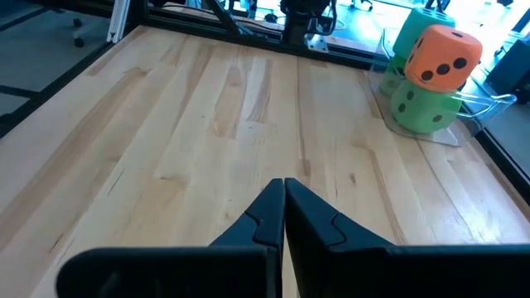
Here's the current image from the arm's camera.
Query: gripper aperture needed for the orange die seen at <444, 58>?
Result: 9 centimeters
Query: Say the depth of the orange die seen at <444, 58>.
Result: 40 centimeters
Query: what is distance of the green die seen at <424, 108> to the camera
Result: 46 centimeters
